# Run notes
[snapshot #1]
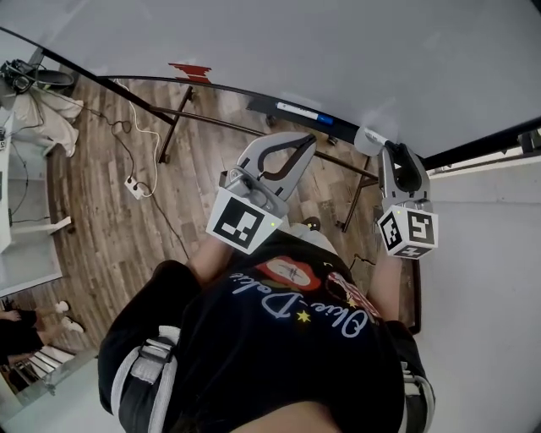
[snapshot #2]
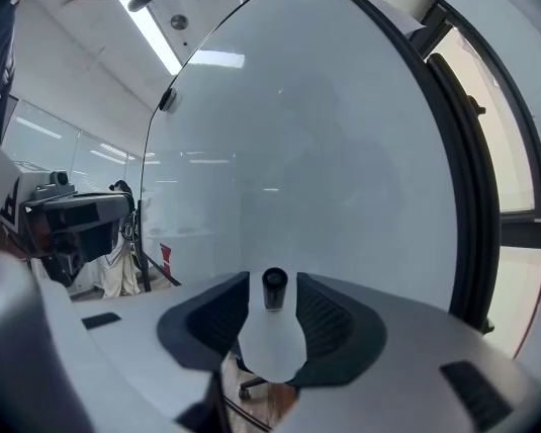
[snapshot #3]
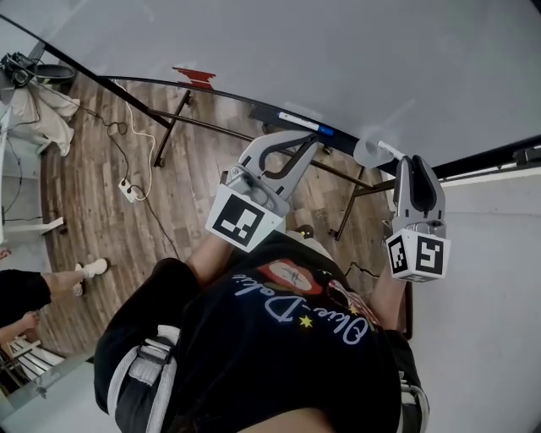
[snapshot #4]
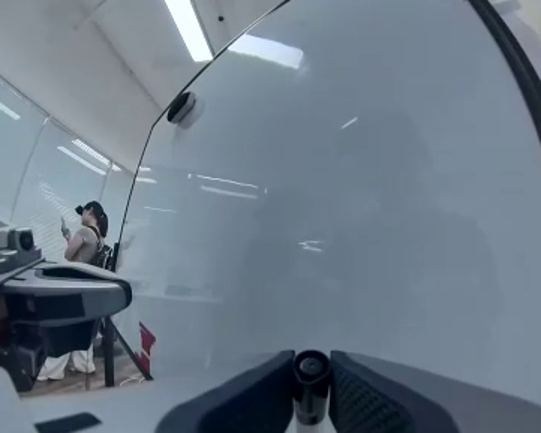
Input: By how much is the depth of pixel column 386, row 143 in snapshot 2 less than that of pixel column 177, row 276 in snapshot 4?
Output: 29 cm
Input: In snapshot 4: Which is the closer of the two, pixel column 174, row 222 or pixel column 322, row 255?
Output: Pixel column 322, row 255
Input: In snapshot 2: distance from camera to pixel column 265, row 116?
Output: 19 cm
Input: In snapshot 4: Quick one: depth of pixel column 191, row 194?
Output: 45 cm
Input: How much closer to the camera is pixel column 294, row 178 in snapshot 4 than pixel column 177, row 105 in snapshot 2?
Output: 18 cm
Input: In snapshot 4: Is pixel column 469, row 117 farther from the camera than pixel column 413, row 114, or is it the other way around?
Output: Pixel column 413, row 114
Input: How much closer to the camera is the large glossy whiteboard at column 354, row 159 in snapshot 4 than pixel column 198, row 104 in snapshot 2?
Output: 12 cm
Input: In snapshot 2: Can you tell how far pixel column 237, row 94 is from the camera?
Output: 22 cm
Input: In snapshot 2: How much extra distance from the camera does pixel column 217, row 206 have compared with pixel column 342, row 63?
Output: 14 cm
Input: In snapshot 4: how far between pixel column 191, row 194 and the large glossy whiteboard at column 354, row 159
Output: 34 cm
